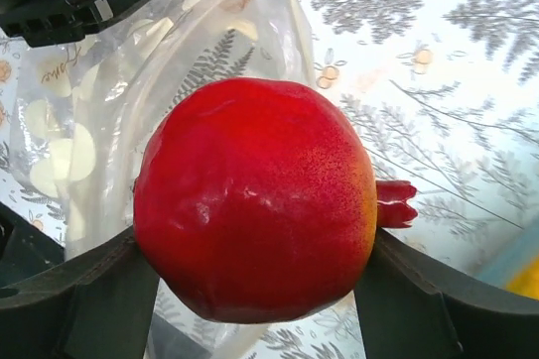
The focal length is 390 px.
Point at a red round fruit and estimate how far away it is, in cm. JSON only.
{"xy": [256, 193], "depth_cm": 9.1}
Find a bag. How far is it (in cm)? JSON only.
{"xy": [104, 89], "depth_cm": 25.0}
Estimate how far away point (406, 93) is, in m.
0.260
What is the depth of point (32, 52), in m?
0.315
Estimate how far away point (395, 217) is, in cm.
12.2
